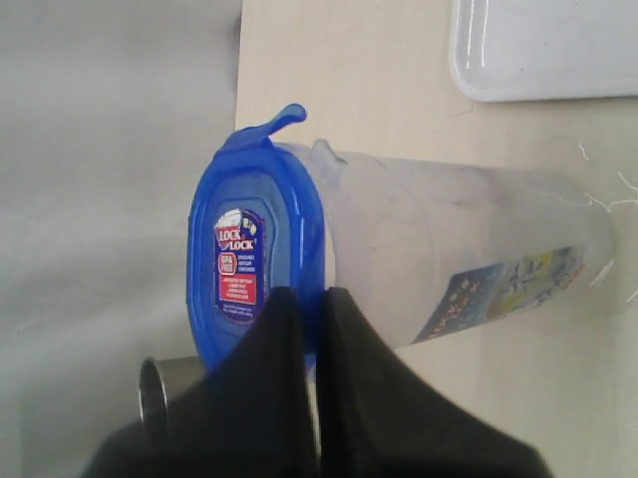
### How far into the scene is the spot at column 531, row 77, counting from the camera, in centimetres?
26.4 centimetres.

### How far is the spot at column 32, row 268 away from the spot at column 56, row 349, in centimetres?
9.3 centimetres.

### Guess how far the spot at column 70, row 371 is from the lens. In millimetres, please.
539 millimetres.

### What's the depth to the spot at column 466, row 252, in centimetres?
17.0 centimetres.

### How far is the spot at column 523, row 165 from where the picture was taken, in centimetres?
27.1 centimetres.

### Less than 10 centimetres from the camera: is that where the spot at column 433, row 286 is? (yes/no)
No.

